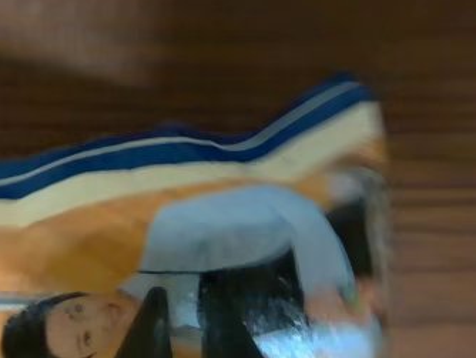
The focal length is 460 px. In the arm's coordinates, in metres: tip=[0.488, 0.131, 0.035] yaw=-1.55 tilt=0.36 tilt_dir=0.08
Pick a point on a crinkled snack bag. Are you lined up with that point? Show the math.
Crinkled snack bag: at (137, 274)
Spot straight below the gripper: (176, 267)
Gap right in the image ≈ -0.008 m
Gap up in the image ≈ 0.011 m
Image right, in the arm's axes = (cos(yaw), sin(yaw)) = (cos(-1.55), sin(-1.55)) = (0.021, -1.000)
Image up, in the arm's axes = (-sin(yaw), cos(yaw)) = (1.000, 0.021)
Move = gap right × image right + gap up × image up = -0.008 × (0.021, -1.000) + 0.011 × (1.000, 0.021) = (0.011, 0.008) m
Target = tip + move = (0.488, 0.131) + (0.011, 0.008) = (0.499, 0.139) m
Distance to move = √(0.011² + 0.008²) = 0.014 m
Lined up (within 0.02 m)? 0.014 < 0.02, so yes
